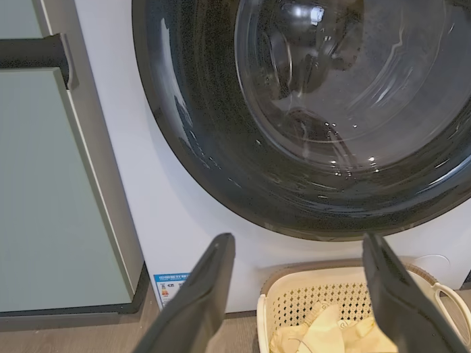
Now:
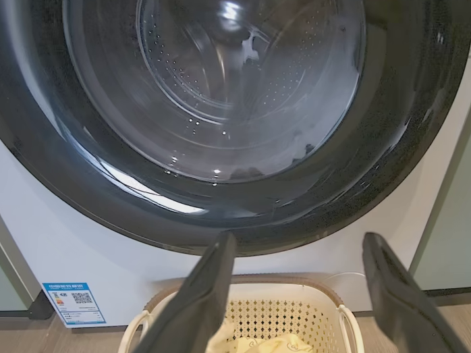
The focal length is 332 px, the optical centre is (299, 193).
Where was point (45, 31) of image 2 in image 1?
[218, 36]
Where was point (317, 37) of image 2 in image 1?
[446, 42]
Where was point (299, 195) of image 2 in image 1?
[414, 182]
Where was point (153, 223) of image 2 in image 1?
[285, 211]
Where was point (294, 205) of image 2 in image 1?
[409, 192]
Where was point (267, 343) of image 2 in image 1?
[363, 323]
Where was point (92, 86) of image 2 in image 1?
[243, 86]
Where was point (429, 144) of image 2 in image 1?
out of view
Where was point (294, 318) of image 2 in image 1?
hidden
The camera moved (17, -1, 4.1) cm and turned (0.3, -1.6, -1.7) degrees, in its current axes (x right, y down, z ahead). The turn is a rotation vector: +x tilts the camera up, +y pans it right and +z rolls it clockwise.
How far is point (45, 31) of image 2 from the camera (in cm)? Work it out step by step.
Same point in image 1: (218, 36)
Lens distortion: too large to triangulate
Depth by eye ~ 30.2 cm
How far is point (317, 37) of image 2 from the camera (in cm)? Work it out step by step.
Same point in image 1: (446, 42)
Lens distortion: small
Corrected for the turn = (446, 42) rotated by (-0.3, 1.6, 1.7) degrees = (461, 47)
Disparity in x = 461 - 317 = 144 px
Pixels from centre = 461 - 299 = 162 px
Depth = (focal length * move right - pixels from centre * move ahead) / disparity = (332 * 17 - 162 * 4.1) / 144 = (5644 - 664.2) / 144 = 4979.8 / 144 = 34.6 cm
